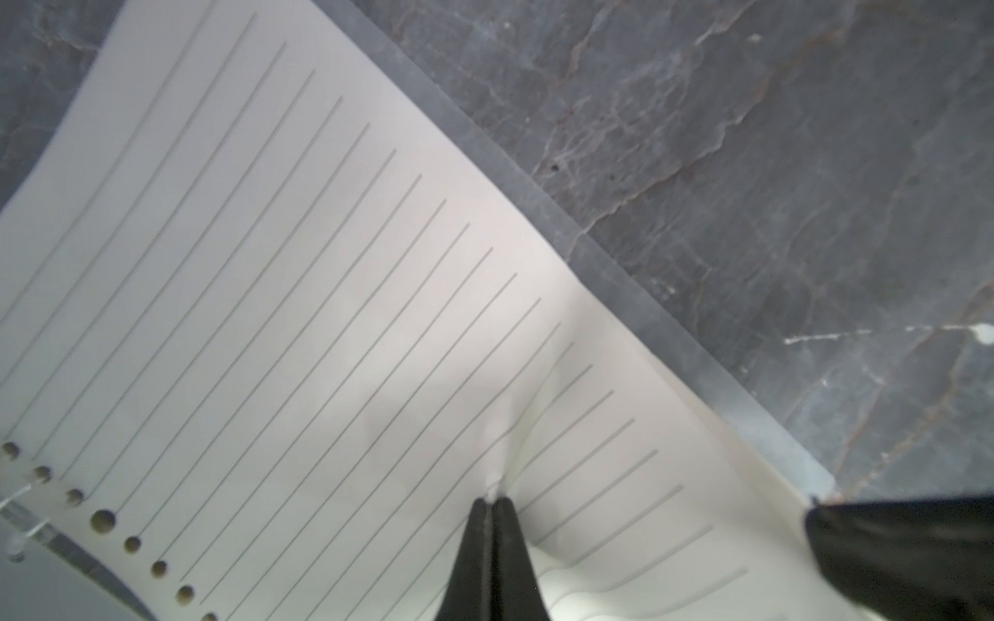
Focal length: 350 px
Q1. What planar nudge makes the fingers point straight at the page? Use cm.
A1. Left by 5.2 cm, then up by 3.7 cm

Q2. Forward gap along the tool axis between gripper tips and the page? Use cm.
A2. 1.9 cm

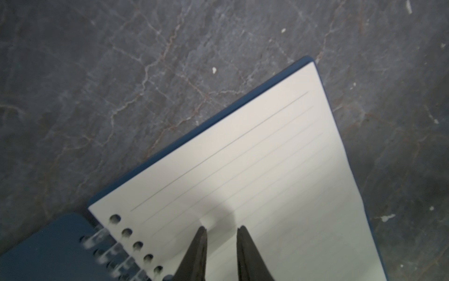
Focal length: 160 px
Q3. What planar nudge makes the fingers point straight at the lined page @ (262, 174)? Use cm.
A3. Right by 2.5 cm, then up by 2.5 cm

Q4. Forward gap along the tool axis between gripper tips and the lined page? Use cm.
A4. 1.9 cm

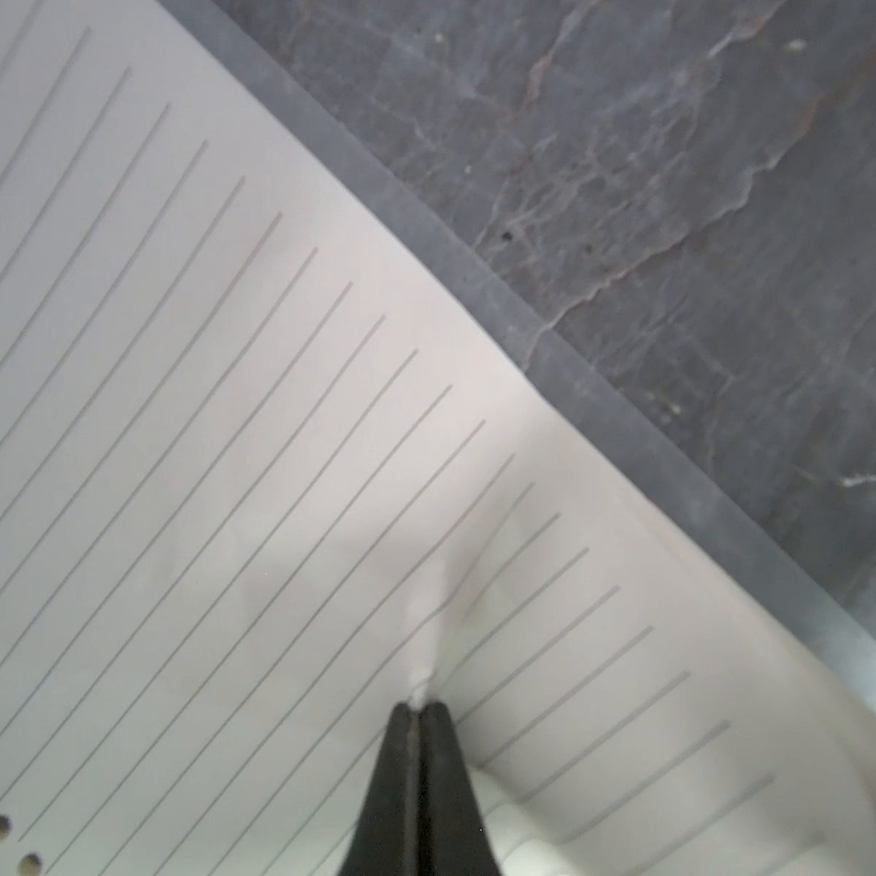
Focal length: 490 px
Q5. What planar nudge makes the fingers point straight at the page? Use cm.
A5. Left by 5.3 cm, then up by 3.6 cm

Q6. Forward gap along the tool axis between gripper tips and the page? Use cm.
A6. 2.1 cm

